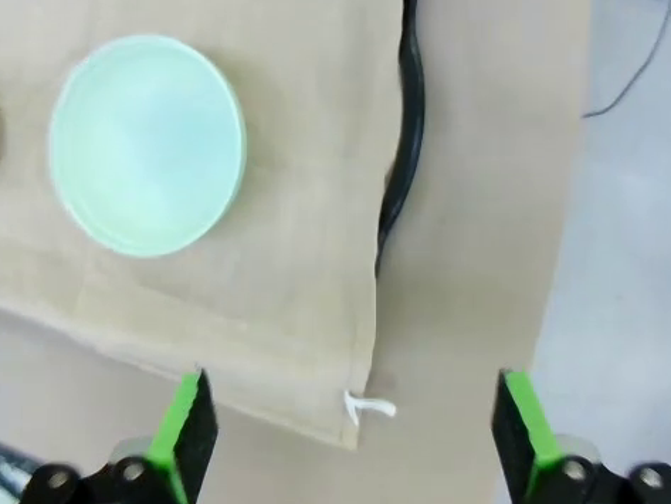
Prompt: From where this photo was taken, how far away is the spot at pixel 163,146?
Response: 0.283 metres

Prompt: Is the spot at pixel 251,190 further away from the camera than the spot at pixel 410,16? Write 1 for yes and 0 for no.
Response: 1

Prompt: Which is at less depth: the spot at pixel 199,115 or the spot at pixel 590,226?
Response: the spot at pixel 199,115

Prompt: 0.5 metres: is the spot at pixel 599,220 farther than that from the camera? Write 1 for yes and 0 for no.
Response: 1

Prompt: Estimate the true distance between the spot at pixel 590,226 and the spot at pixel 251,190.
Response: 1.066 metres

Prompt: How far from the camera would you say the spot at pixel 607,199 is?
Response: 1.110 metres

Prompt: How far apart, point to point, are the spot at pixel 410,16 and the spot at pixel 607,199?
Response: 1.061 metres

